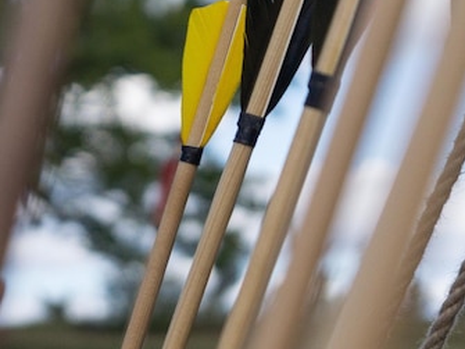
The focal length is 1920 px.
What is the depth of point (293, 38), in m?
0.673
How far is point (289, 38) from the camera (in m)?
0.658
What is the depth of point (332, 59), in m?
0.598
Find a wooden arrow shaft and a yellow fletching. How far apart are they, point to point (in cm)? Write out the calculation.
Wooden arrow shaft: pixel (288, 184), depth ≈ 60.9 cm
Yellow fletching: pixel (201, 64), depth ≈ 71.8 cm
Gap in the image plane ≈ 4.9 cm
Depth gap = 71.8 - 60.9 = 10.9 cm
Total distance = √(gap in the image plane² + depth gap²) = √(4.9² + 10.9²) = 12.0 cm
